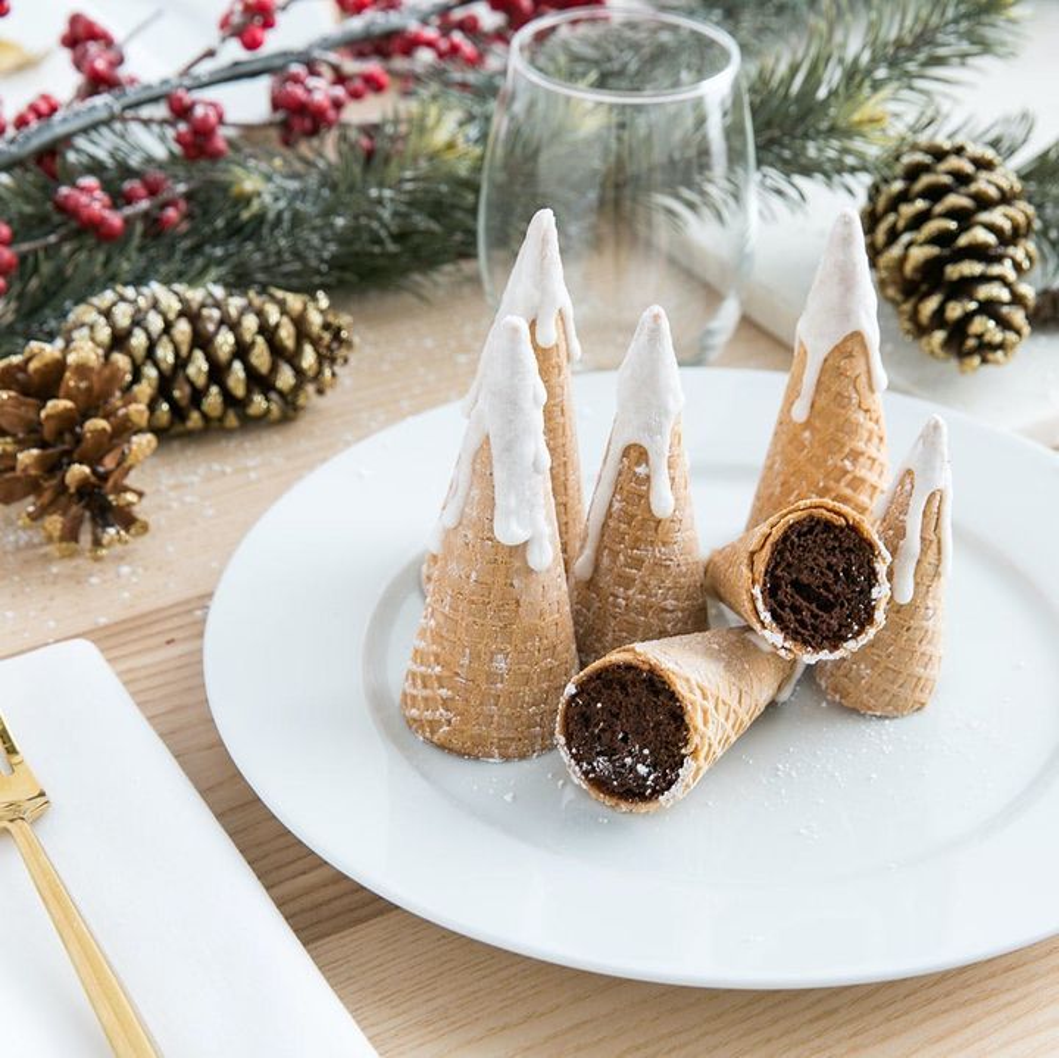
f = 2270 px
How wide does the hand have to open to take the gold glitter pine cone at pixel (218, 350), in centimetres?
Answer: ~4.6 centimeters
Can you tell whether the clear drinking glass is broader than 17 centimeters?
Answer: no
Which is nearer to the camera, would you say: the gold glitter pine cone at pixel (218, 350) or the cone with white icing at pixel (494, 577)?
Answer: the cone with white icing
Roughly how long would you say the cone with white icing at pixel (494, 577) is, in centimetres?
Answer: ~11.7 centimeters
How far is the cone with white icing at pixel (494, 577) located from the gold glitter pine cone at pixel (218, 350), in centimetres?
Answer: ~20.7 centimeters
